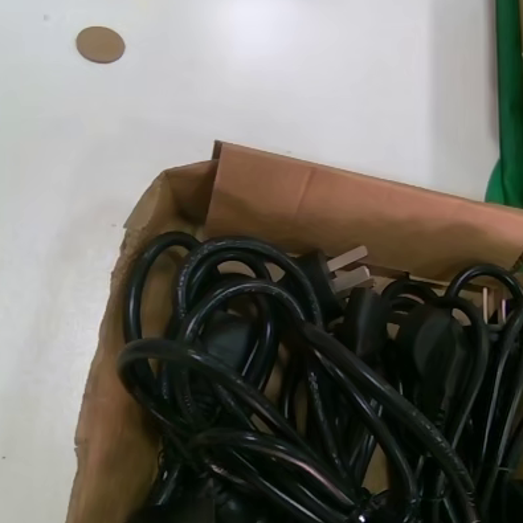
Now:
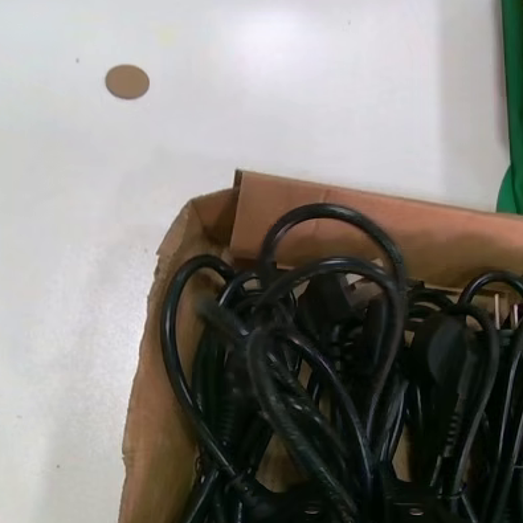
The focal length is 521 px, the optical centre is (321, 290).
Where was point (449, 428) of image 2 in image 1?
[433, 426]
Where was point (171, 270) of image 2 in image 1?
[139, 245]
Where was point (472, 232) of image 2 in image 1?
[462, 221]
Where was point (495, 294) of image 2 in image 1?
[483, 288]
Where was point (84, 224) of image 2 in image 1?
[45, 194]
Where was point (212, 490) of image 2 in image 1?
[175, 486]
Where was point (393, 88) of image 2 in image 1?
[383, 72]
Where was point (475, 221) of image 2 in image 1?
[466, 211]
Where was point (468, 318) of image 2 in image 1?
[455, 312]
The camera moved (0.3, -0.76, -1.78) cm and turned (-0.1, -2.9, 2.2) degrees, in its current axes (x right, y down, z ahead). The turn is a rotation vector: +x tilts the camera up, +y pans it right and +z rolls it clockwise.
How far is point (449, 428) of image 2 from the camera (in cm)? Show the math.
Match in image 1: (433, 426)
Lens distortion: small
Without the rotation = (433, 426) rotated by (0.1, 2.9, -2.2) degrees = (466, 422)
Shift in x = 466 - 449 = 17 px
Pixels from centre = 466 - 321 = 145 px
Depth = (focal length * move right - pixels from centre * move ahead) / shift = (521 * 0.3 - 145 * (-1.78)) / 17 = (156.3 - (-258.1)) / 17 = 414.4 / 17 = 24.4 cm
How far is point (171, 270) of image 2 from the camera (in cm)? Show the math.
Match in image 1: (139, 245)
Lens distortion: small
Without the rotation = (139, 245) rotated by (0.1, 2.9, -2.2) degrees = (166, 251)
Shift in y = 251 - 270 = -19 px
Pixels from centre = 251 - 290 = -39 px
Depth = (focal length * move down - pixels from centre * move ahead) / shift = (521 * (-0.76) - (-39) * (-1.78)) / (-19) = (-395.96 - 69.42) / (-19) = -465.38 / (-19) = 24.5 cm
